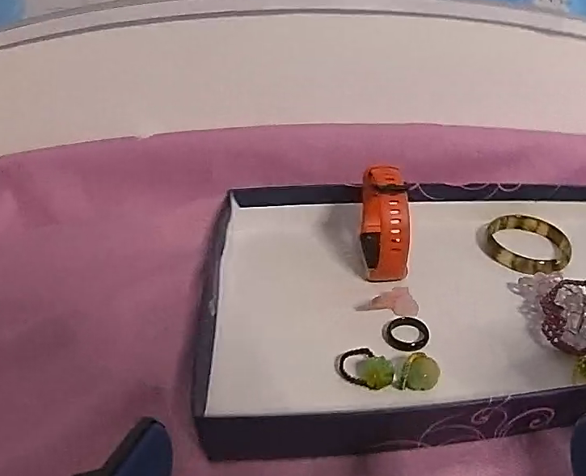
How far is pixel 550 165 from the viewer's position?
0.397m

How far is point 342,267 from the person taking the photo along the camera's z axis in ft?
0.987

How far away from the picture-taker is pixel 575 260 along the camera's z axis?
0.300 metres

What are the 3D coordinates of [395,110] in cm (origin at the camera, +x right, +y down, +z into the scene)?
(8.3, -10.8, 40.1)

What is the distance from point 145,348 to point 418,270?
165 mm

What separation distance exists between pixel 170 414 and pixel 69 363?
0.070 meters

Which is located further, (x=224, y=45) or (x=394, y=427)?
(x=224, y=45)

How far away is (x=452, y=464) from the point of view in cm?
18.3

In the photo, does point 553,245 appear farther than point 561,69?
No

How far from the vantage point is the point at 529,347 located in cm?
23.6

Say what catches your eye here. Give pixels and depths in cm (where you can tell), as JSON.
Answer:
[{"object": "amber bangle", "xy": [529, 244]}, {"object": "orange wristband", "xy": [385, 234], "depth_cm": 25.8}, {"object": "purple beaded bracelet", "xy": [581, 319]}, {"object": "black ring", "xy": [409, 333]}, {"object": "dark blue tray", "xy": [448, 436], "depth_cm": 18.6}]

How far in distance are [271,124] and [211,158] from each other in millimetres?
57

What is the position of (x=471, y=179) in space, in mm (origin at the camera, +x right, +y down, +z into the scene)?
(149, -51, 400)

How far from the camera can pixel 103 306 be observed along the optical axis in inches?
11.01

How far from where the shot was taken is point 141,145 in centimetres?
39.3

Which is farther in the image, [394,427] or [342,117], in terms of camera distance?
[342,117]

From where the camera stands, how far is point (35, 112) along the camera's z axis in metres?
0.391

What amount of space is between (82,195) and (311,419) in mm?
305
